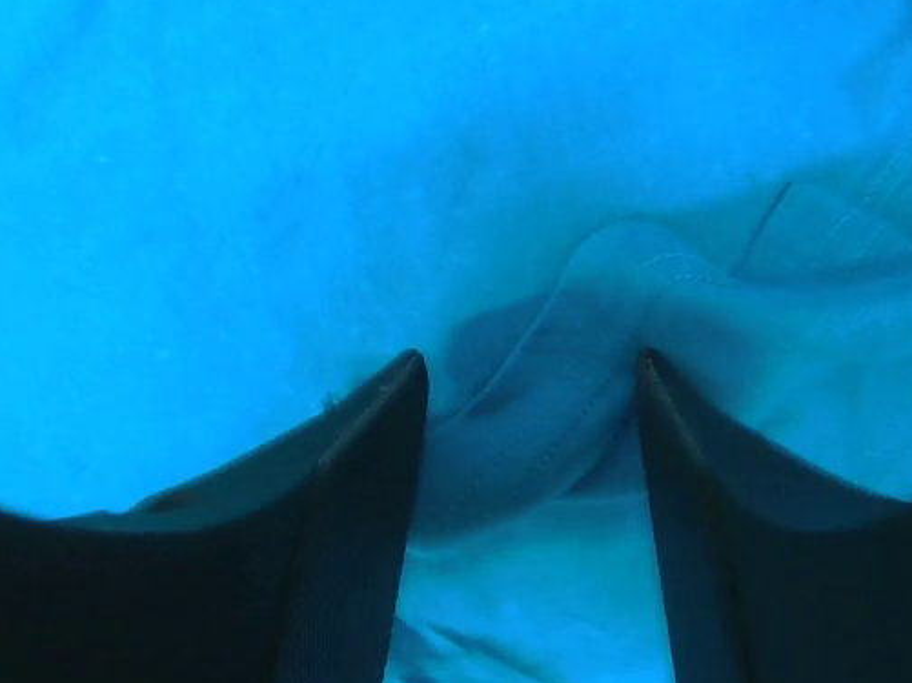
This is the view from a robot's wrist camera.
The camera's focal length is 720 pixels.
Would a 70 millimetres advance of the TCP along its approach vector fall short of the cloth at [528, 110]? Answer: no
